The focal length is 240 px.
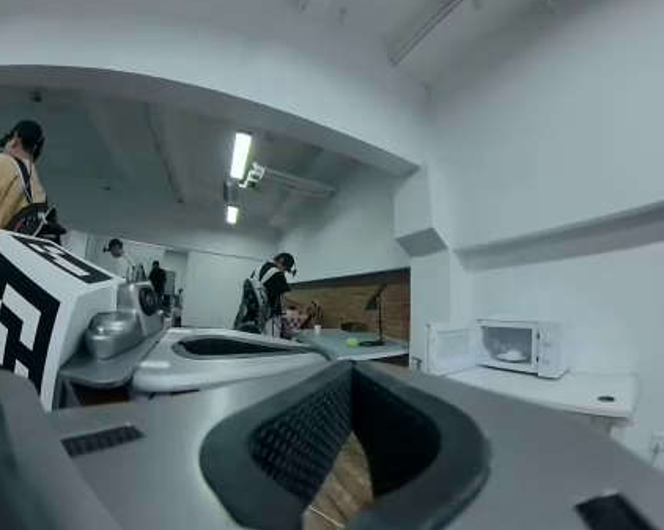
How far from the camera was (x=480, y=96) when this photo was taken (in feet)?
4.37

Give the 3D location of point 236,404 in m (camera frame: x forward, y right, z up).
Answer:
(0.073, -0.033, -0.047)

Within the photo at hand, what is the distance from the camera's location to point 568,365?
775mm

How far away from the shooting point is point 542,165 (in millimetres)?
967

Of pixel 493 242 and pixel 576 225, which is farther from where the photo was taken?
pixel 493 242

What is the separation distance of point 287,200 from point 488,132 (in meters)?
4.31

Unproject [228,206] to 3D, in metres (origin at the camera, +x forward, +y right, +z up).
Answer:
(5.312, -2.431, 1.330)

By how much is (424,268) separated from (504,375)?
39.83 inches

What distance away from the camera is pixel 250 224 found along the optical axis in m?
6.45

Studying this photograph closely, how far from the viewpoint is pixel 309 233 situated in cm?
479.0

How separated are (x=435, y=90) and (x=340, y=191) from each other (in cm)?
210.4

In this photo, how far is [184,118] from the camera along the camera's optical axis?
2961 mm

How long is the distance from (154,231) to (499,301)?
7187 mm

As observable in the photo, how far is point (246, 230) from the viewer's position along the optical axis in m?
6.38

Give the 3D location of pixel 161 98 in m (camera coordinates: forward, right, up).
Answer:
(1.108, -1.076, 0.985)

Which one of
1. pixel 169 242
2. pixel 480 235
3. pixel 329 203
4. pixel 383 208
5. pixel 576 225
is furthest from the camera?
pixel 169 242

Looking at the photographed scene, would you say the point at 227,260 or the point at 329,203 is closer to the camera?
the point at 329,203

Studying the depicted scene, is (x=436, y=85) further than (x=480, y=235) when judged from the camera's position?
Yes

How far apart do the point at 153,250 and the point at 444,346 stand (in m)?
6.97

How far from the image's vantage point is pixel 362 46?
1611 mm

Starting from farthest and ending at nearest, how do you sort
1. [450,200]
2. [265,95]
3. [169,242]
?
[169,242] → [450,200] → [265,95]

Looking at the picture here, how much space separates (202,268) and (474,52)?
6.61m

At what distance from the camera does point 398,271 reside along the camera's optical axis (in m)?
2.38
